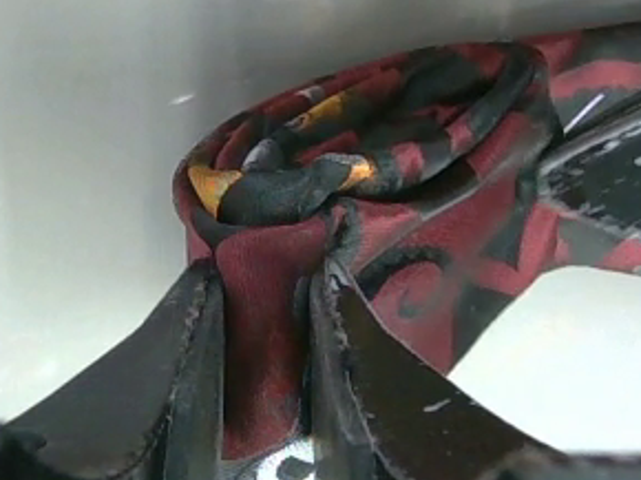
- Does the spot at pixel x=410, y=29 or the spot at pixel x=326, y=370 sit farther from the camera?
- Of the spot at pixel x=410, y=29 and the spot at pixel x=326, y=370, the more remote from the camera is the spot at pixel x=410, y=29.
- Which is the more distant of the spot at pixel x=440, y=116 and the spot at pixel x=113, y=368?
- Of the two, the spot at pixel x=440, y=116 and the spot at pixel x=113, y=368, the farther is the spot at pixel x=440, y=116.
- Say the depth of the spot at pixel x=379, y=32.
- Seen from the camera, the spot at pixel x=379, y=32 lies at a depth of 8 inches.
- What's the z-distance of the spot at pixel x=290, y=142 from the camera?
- The spot at pixel x=290, y=142 appears at a camera distance of 6 inches.
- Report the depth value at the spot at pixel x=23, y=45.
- Relative to the camera, the spot at pixel x=23, y=45 sits at a depth of 7 inches.
